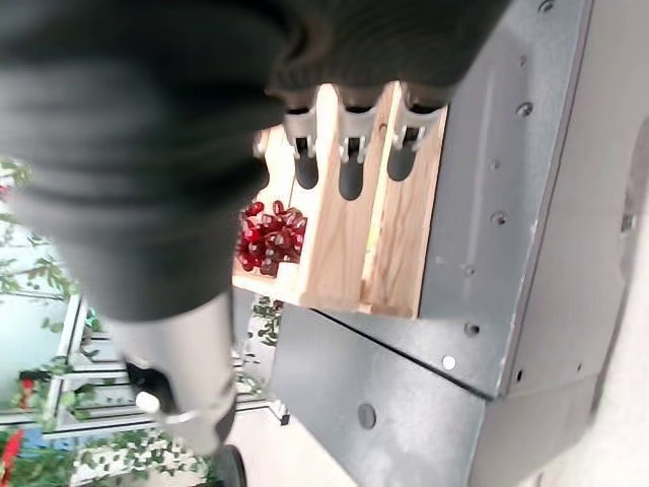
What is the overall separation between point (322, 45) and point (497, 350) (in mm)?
249

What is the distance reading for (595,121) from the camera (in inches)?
11.11

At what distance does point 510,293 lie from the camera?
0.790 ft

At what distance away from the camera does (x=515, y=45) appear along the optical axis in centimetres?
27.7

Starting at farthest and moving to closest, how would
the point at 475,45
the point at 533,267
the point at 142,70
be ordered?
the point at 533,267, the point at 475,45, the point at 142,70

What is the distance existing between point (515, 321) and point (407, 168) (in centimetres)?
16.0

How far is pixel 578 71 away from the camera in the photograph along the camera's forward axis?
244mm

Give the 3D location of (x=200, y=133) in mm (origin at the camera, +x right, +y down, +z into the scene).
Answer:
(-16, -19, 48)

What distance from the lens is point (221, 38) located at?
4.5 cm

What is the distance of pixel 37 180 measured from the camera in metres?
0.048

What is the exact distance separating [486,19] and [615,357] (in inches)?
24.35

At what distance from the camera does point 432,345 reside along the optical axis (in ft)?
0.920

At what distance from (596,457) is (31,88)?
695 mm

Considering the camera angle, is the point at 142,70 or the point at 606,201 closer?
the point at 142,70

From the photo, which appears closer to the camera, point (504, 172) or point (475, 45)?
point (475, 45)

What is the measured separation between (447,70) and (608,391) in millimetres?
616

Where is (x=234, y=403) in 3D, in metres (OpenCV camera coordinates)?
(-0.020, 0.040, 0.088)

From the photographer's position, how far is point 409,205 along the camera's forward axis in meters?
0.283

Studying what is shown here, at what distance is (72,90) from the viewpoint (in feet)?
0.133

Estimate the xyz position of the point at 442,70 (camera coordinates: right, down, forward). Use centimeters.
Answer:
(3.4, -4.8, 8.1)

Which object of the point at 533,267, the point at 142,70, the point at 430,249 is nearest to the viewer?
the point at 142,70

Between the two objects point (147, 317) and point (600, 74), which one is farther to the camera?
point (600, 74)

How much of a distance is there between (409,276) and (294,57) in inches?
9.68
